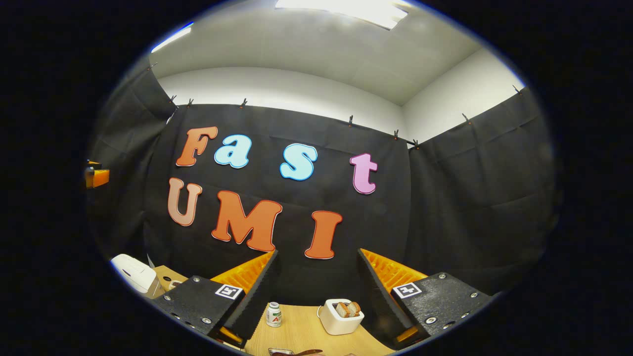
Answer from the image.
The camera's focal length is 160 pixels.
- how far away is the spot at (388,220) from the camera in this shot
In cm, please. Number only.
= 89.0
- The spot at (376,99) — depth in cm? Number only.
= 225.4
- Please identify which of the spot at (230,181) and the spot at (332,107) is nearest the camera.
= spot at (230,181)
